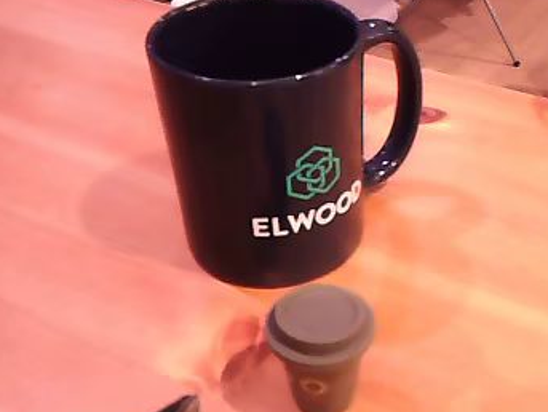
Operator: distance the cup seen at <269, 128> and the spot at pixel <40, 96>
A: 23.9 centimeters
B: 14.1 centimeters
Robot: A: 23.9 centimeters
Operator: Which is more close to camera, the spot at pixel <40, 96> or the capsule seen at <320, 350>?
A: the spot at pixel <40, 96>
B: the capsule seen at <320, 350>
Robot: B: the capsule seen at <320, 350>
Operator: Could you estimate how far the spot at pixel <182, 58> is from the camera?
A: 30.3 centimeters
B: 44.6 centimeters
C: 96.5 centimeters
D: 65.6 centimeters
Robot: A: 30.3 centimeters
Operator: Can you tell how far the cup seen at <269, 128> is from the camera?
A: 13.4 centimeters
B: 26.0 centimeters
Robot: B: 26.0 centimeters
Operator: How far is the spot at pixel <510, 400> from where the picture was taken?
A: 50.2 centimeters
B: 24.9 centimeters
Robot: B: 24.9 centimeters
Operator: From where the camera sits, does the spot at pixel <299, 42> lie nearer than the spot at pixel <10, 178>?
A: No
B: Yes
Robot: B: Yes
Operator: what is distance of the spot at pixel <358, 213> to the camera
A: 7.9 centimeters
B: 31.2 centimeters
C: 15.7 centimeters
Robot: B: 31.2 centimeters
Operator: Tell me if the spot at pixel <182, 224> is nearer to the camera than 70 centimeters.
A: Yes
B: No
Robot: A: Yes
